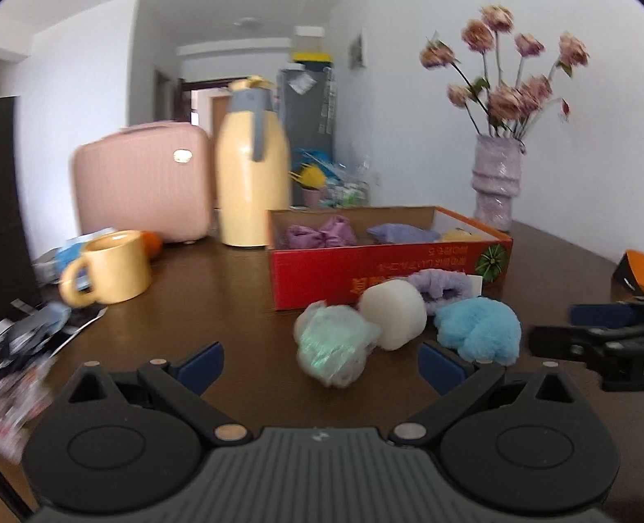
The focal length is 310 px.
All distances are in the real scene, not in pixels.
Distance, the spot at pixel <390, 385> to the spot at pixel <364, 194>? Reply in plain English. Answer: ~204.9 cm
please estimate depth for the spot at pixel <277, 281>
Reply in plain English. Answer: I'd say 31.9 cm.
Is the spot at pixel <266, 381> more than 52 cm from where the picture was taken? Return a boolean. Answer: False
How far does the camera sit from the spot at pixel <414, 263>? Reply in plain English. Answer: It's about 34.0 cm away.
Let me know the depth of the spot at pixel <482, 219>. Reply in plain English. Answer: The depth is 69.7 cm.
From the camera's point of view, is the spot at pixel <310, 109> or the spot at pixel <364, 194> farther away? Reply in plain English. Answer: The spot at pixel <310, 109> is the farther one.
At what distance from the camera does the spot at pixel <390, 385> appear? Reply in plain English. Answer: 22.3 cm, roughly.
Can you measure the spot at pixel <266, 381> to the spot at pixel <414, 263>? Reply in plain English. Answer: Close to 20.9 cm.
